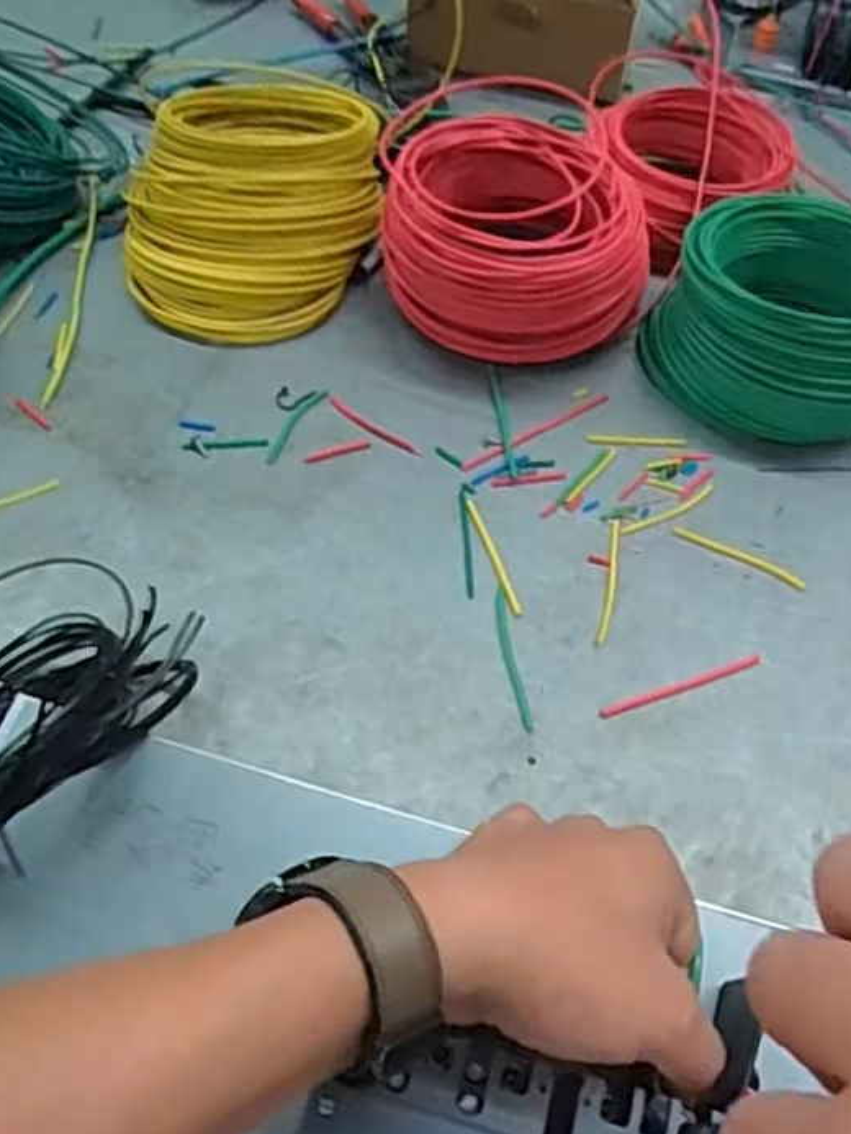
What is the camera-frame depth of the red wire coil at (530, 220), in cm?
68.2
